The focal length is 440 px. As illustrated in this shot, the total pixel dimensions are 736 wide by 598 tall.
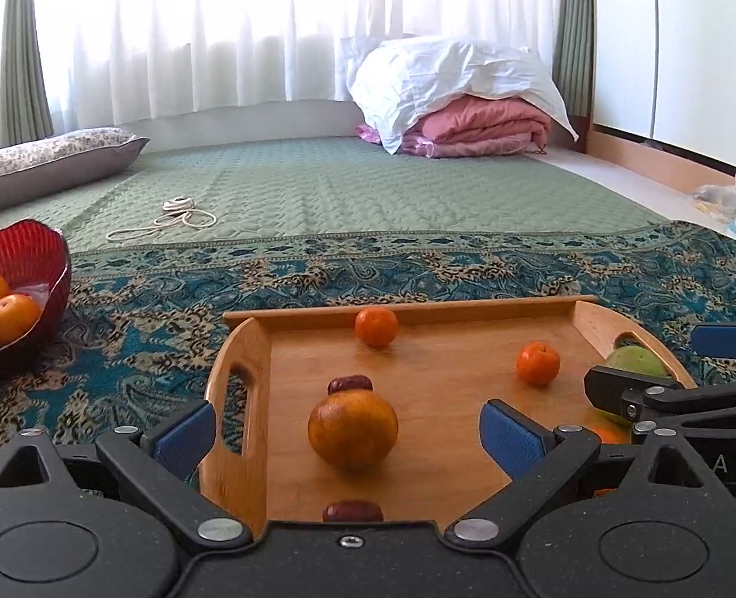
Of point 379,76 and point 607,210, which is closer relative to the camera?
point 607,210

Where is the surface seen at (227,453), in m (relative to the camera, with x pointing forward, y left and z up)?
(0.230, 0.080, -0.089)

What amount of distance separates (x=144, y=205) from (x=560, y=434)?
905 mm

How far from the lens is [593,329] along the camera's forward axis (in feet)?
1.27

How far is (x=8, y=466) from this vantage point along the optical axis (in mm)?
65

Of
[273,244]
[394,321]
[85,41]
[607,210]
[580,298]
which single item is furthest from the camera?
[85,41]

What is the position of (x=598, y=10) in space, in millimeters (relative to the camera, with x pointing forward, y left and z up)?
(1276, -934, 1145)

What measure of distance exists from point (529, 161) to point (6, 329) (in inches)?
54.50

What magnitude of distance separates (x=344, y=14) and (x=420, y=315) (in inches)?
56.38

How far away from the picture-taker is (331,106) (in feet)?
5.02

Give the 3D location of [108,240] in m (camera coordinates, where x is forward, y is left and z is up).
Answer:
(0.623, 0.425, 0.096)

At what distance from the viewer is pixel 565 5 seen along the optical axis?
1391 millimetres

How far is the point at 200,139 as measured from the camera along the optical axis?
147.5 cm

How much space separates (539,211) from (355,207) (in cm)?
35.3

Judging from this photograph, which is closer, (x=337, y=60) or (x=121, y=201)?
(x=121, y=201)

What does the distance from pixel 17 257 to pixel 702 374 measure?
760 millimetres

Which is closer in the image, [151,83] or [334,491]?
[334,491]

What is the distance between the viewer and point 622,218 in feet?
2.60

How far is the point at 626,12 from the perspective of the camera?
3.655 ft

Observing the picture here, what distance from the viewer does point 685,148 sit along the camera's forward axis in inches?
41.18

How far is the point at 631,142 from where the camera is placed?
1.32 meters

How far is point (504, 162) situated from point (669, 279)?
0.81 m

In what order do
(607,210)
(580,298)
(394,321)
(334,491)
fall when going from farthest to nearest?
(607,210), (580,298), (394,321), (334,491)
